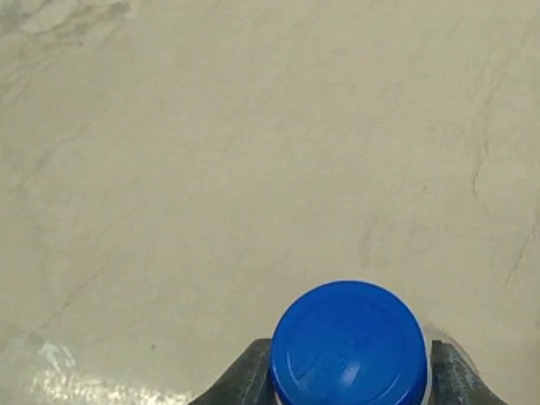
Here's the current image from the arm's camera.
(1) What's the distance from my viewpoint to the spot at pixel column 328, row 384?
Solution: 11.3 cm.
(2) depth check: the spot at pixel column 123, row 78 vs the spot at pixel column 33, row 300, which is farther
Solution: The spot at pixel column 123, row 78.
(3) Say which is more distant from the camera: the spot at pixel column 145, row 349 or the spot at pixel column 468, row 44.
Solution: The spot at pixel column 468, row 44.
